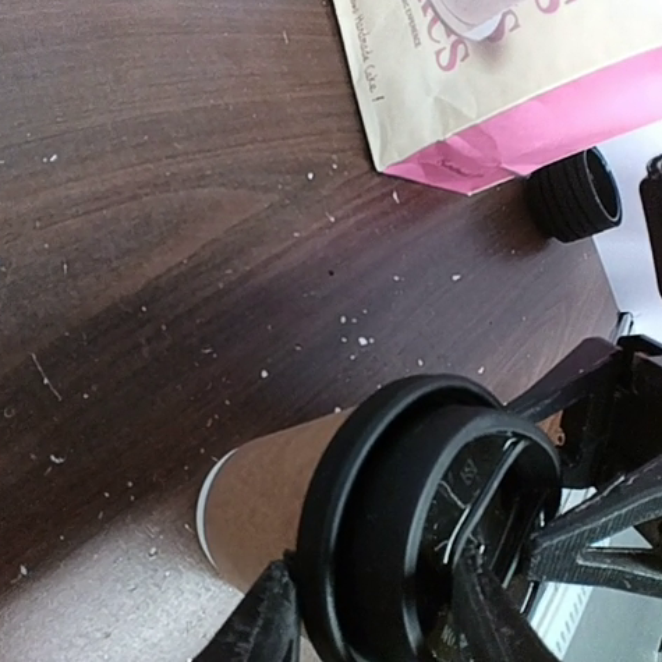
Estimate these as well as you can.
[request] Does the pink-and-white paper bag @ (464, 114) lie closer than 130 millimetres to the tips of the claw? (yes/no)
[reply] No
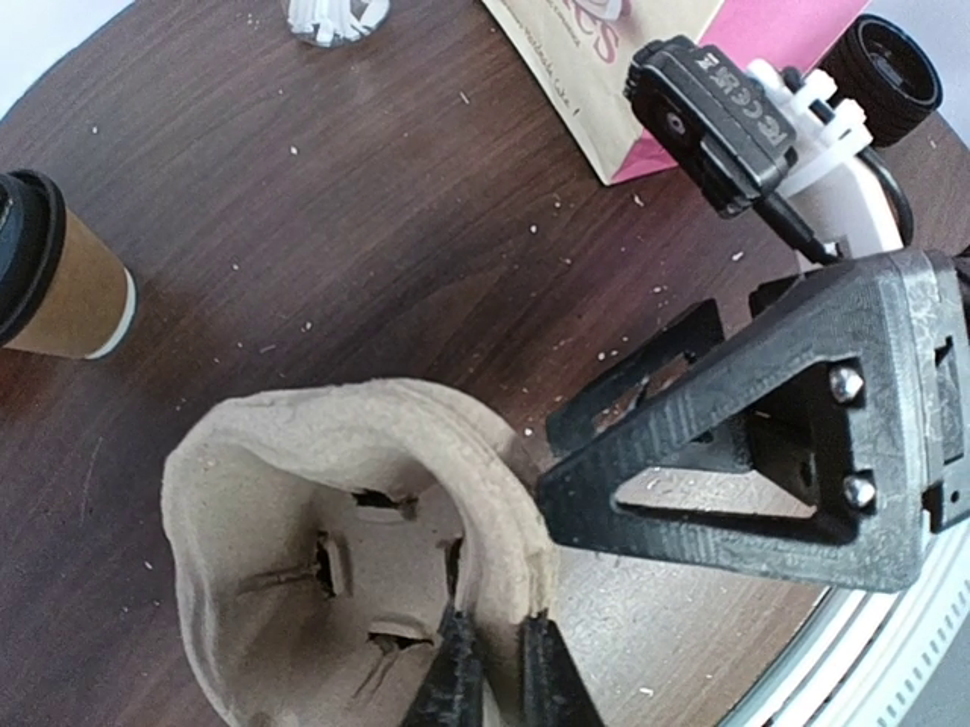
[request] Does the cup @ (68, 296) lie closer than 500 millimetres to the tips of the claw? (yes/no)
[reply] Yes
